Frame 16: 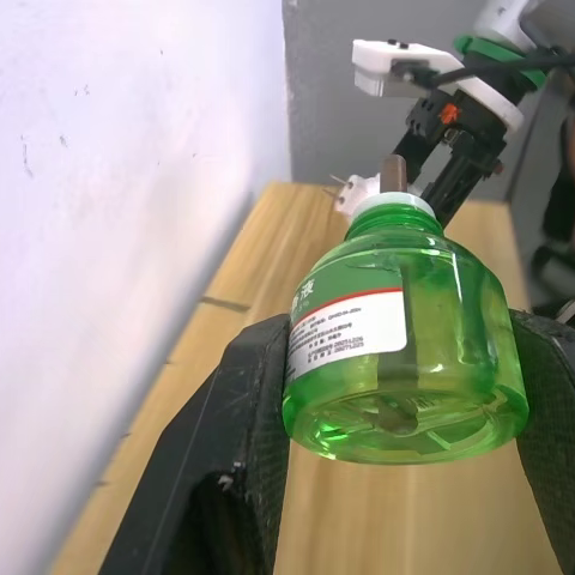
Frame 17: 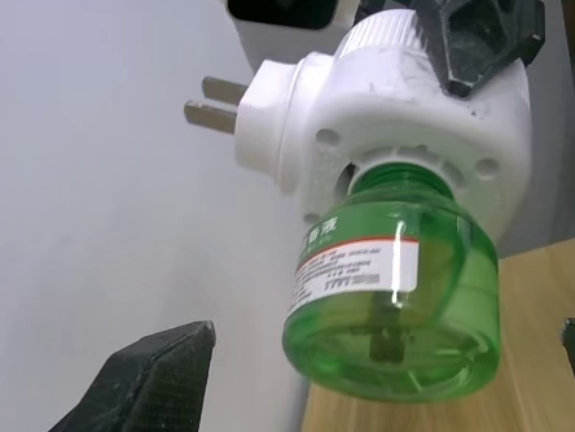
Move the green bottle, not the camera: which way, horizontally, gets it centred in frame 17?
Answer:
Left.
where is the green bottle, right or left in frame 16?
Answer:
Right.
